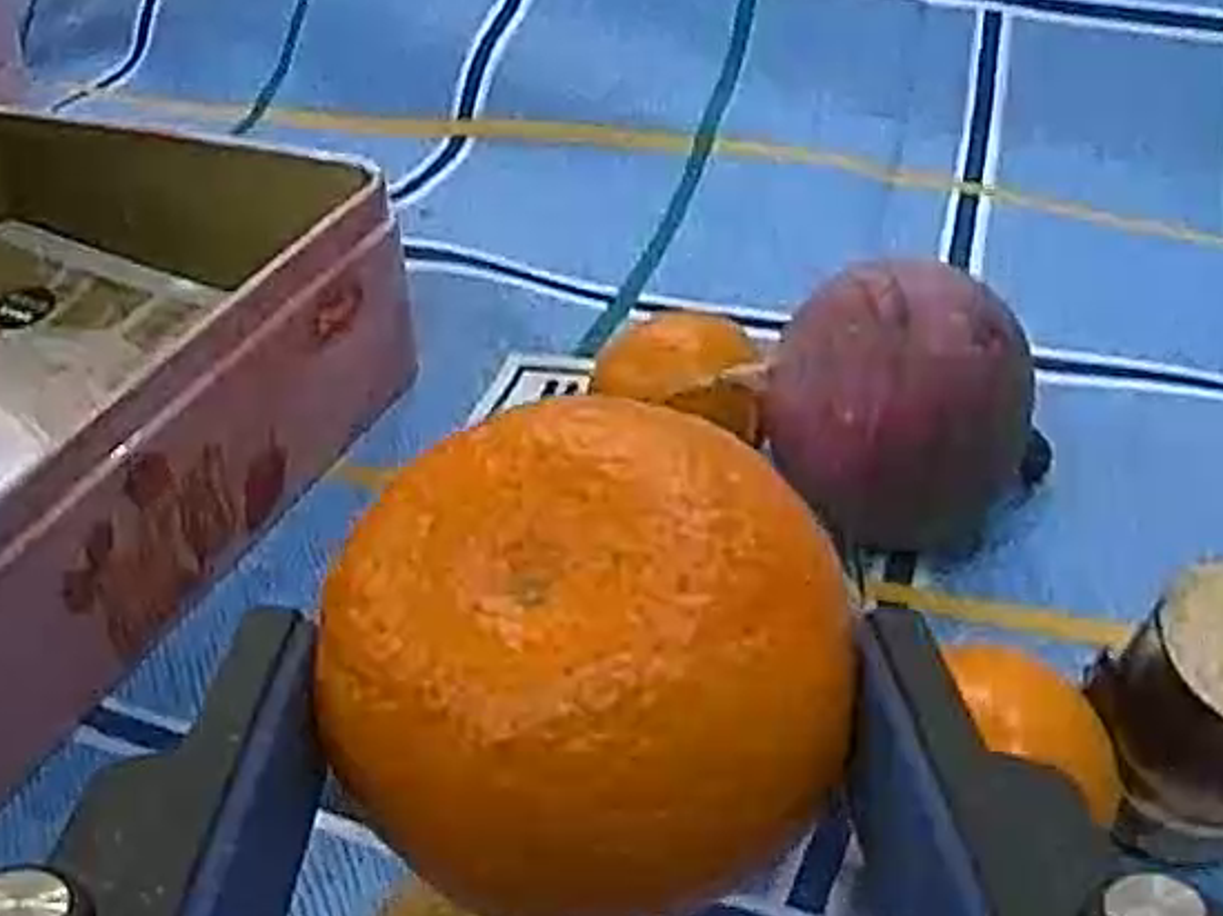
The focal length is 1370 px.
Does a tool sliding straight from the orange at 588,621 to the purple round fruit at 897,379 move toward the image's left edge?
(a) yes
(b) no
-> (b)
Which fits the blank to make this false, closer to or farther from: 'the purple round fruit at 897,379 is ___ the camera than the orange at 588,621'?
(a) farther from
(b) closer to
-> (b)
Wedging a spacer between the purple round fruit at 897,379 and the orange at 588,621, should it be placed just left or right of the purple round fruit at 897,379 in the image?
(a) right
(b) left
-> (b)
